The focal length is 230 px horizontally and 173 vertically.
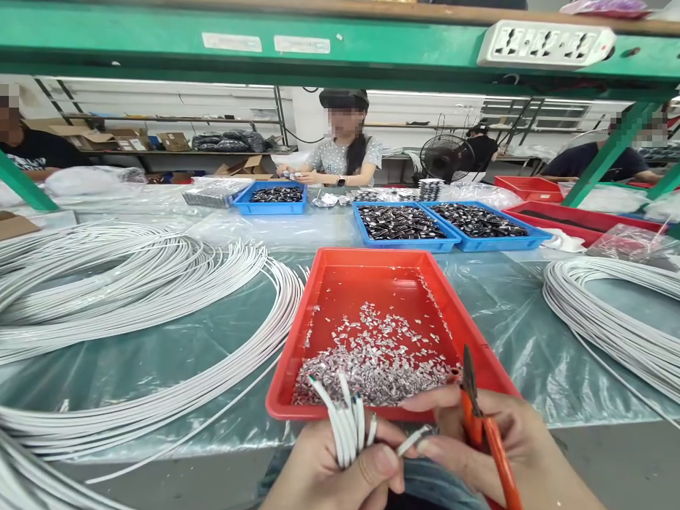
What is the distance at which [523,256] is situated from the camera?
59.0cm

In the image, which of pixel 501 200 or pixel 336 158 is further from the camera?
pixel 336 158

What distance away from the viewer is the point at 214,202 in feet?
2.844

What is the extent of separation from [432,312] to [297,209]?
647 mm

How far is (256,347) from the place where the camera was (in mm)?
333

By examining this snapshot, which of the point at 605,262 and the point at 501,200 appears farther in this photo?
the point at 501,200

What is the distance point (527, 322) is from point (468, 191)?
28.88 inches

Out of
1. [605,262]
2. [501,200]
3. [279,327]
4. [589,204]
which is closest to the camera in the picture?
[279,327]

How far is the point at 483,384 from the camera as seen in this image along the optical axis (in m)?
0.255

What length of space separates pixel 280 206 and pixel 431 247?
560mm

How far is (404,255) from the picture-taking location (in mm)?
505

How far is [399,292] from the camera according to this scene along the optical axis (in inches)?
17.53

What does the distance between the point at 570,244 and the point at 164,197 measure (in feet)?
4.724

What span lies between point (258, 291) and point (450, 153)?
1.654 m

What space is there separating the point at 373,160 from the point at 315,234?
682 millimetres

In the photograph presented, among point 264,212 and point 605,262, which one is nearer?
point 605,262

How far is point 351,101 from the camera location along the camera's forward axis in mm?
913

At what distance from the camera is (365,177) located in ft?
3.489

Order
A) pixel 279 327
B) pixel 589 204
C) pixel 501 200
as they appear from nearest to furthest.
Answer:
1. pixel 279 327
2. pixel 501 200
3. pixel 589 204

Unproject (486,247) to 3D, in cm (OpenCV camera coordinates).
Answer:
(39.2, -2.7, 58.9)

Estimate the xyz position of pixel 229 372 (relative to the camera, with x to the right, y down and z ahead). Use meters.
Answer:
(-0.139, 0.196, 0.302)

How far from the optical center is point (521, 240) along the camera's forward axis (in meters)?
0.594

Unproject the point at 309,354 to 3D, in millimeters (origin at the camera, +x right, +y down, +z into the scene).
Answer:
(-42, 182, 324)
